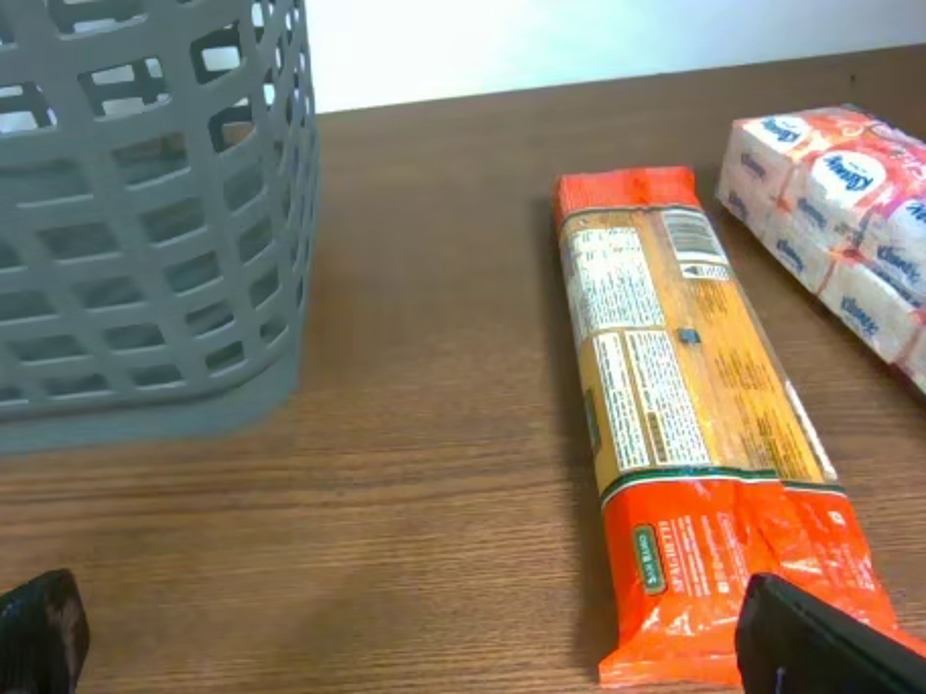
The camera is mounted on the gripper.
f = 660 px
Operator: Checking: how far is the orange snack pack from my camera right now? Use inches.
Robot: 8.7 inches
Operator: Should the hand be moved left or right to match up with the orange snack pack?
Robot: Right
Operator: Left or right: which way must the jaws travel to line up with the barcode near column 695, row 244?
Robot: Right
